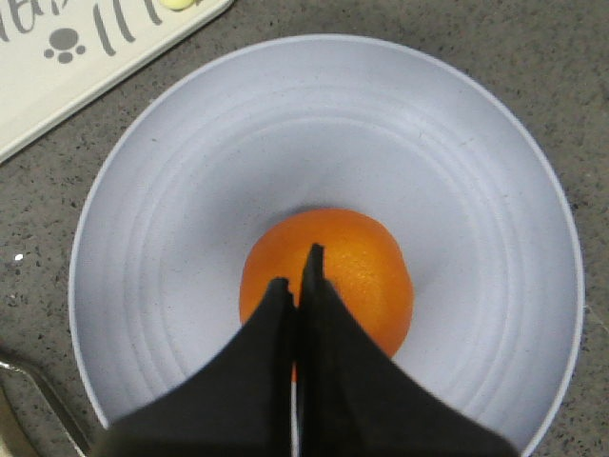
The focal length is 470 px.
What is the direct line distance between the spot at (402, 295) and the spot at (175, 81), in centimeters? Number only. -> 16.3
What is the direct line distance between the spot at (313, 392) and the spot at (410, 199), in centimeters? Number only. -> 16.8
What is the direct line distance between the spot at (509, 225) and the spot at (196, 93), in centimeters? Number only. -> 16.5
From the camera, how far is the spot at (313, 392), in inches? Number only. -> 3.5
